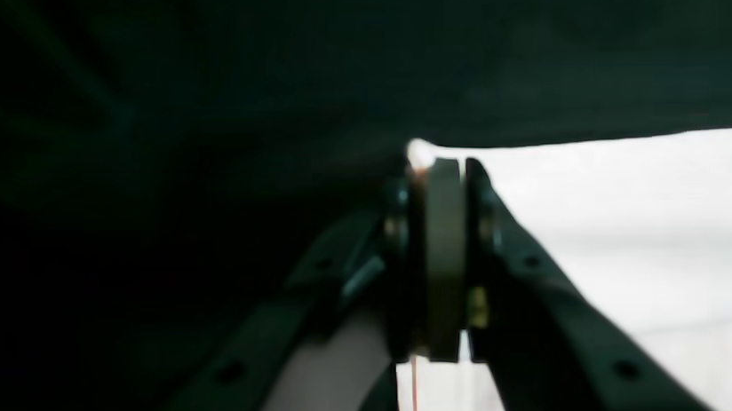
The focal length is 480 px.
Q1. Looking at this photo, what's the depth of the spot at x=301, y=312?
A: 75 mm
B: 111 mm
A1. A

Q2. depth check: the spot at x=84, y=114 vs the spot at x=570, y=207, which is farther
A: the spot at x=570, y=207
B: the spot at x=84, y=114
A2. B

Q3. So is the spot at x=593, y=194 further from the camera than 400 mm, would you say?
A: Yes
B: No
A3. B

